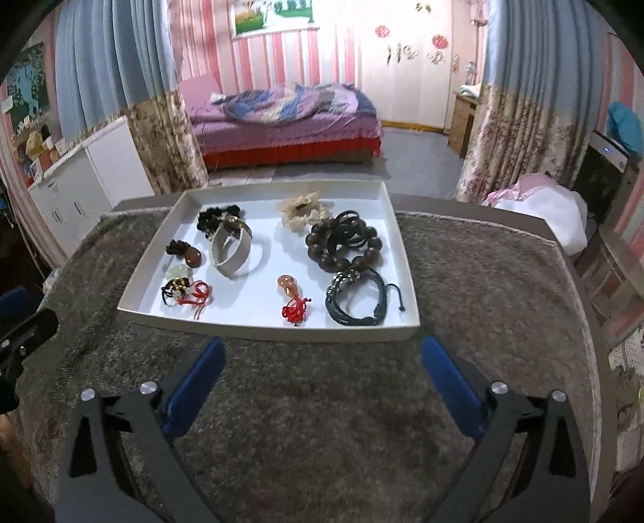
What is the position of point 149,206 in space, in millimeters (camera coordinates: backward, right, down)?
(-418, -362, -121)

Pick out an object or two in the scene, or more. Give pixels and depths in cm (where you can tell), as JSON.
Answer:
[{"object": "orange gourd pendant", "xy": [286, 285], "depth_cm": 26.8}, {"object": "brown teardrop pendant", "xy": [189, 255], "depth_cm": 29.7}, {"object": "dark wooden bead bracelet", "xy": [341, 247]}, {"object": "cream scrunchie", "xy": [304, 208], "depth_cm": 34.6}, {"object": "black cord bracelet", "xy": [356, 300]}, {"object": "carpeted counter", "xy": [463, 281], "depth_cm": 26.9}]

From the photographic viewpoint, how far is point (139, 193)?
3.310 ft

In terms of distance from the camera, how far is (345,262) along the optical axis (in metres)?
0.273

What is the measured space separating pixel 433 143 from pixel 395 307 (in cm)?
314.9

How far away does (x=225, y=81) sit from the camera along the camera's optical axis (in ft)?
9.611

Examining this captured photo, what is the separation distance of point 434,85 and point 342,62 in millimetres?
1341

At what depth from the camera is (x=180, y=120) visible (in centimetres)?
110.0

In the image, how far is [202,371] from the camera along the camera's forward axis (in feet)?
0.274

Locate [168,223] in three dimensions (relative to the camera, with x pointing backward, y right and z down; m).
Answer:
(-0.321, -0.235, -0.062)

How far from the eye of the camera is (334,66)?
2.749 metres

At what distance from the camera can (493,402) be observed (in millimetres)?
58

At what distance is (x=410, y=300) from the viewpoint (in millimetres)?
226

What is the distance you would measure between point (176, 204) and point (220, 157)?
2050mm

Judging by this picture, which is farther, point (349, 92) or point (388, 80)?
point (388, 80)

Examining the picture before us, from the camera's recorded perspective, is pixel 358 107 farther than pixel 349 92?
No

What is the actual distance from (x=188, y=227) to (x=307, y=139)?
6.000 feet

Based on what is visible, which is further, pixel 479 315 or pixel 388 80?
pixel 388 80
